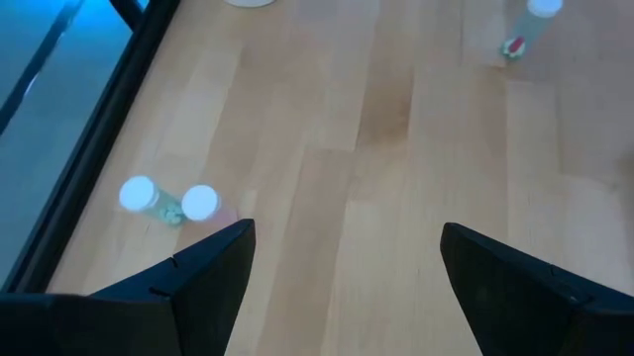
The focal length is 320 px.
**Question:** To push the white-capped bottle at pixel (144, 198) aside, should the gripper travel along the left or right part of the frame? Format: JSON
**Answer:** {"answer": "left"}

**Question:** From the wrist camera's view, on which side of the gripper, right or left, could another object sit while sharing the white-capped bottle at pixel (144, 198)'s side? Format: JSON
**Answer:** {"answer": "left"}

